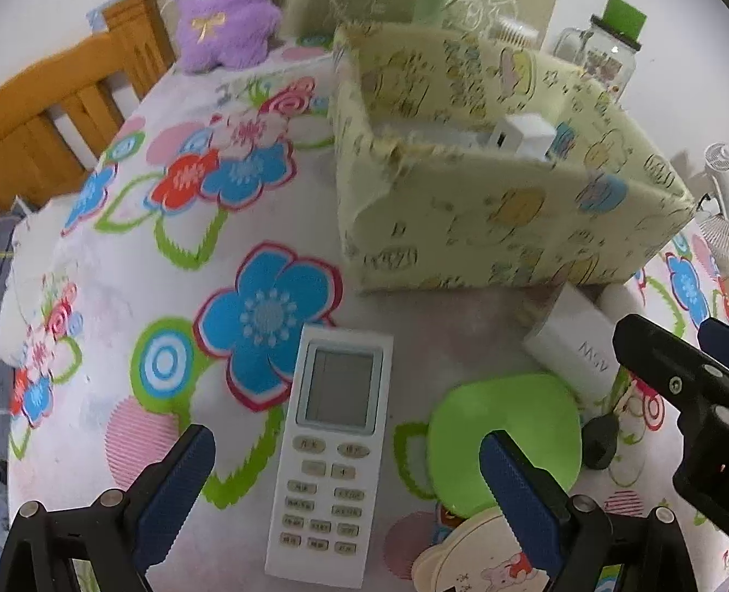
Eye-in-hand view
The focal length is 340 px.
3D dist the spot at (357,360) to the grey screen at pixel (340,389) (cm): 1.5
range to the grey screen at pixel (340,389) (cm): 14.5
the spot at (404,394) vs the spot at (114,517) nearer: spot at (114,517)
range offset the spot at (119,280) behind the spot at (357,360) (cm): 3.4
the spot at (92,332) depth (from camera) (cm): 16.8
Distance (the spot at (404,394), the spot at (114,517)) (cm): 13.9
